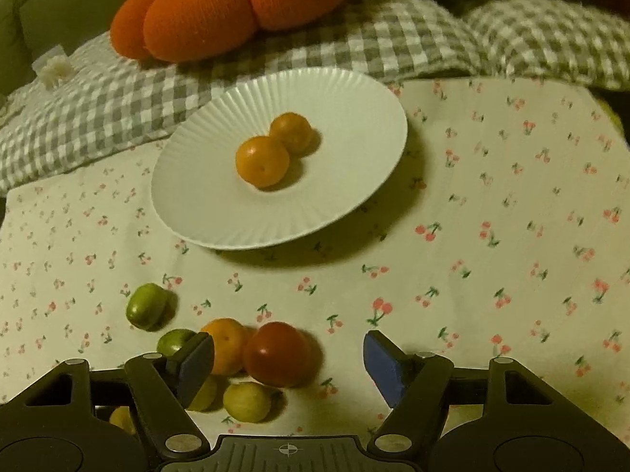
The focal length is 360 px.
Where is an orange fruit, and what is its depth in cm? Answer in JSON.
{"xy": [229, 335], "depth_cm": 20.4}
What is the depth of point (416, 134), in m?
0.285
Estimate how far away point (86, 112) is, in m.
0.399
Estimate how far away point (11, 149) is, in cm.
44.1
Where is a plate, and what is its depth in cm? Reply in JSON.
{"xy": [199, 195], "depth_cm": 28.3}
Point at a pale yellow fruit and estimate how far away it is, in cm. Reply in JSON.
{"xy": [247, 402], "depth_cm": 18.3}
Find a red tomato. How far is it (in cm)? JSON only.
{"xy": [277, 355], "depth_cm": 18.7}
